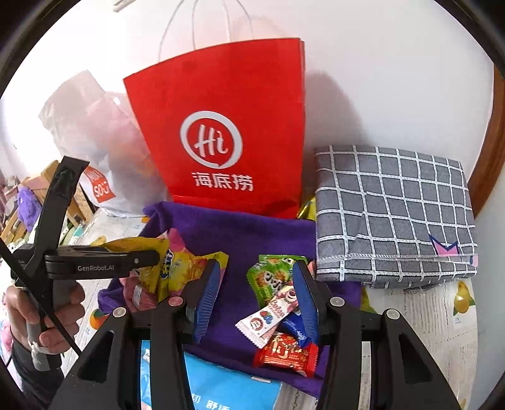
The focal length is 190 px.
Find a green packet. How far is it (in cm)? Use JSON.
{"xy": [272, 272], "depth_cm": 21.9}
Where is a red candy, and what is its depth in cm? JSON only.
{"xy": [283, 352], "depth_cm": 16.9}
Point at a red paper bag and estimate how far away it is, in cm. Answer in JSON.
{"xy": [220, 114], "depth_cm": 19.4}
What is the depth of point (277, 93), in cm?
16.7
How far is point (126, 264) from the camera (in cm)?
13.6
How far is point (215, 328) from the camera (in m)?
0.212
